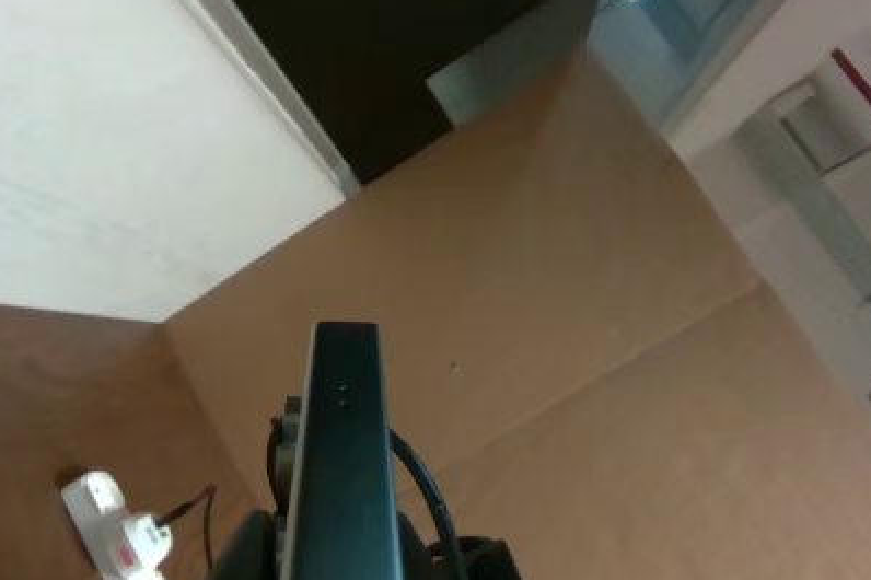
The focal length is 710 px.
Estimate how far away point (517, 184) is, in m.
1.010
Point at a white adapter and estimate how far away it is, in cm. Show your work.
Pixel: (123, 537)
Edge pixels: (102, 573), (169, 538)
Span in pixels = √((169 − 102)² + (573 − 538)²) = 76 px
Physical span ≈ 6.7 cm
Distance = focal length × physical span ÷ span in pixels = 710 × 6.7 ÷ 76 = 62.6 cm
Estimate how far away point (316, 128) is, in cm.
86.2
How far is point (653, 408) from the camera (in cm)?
95.2
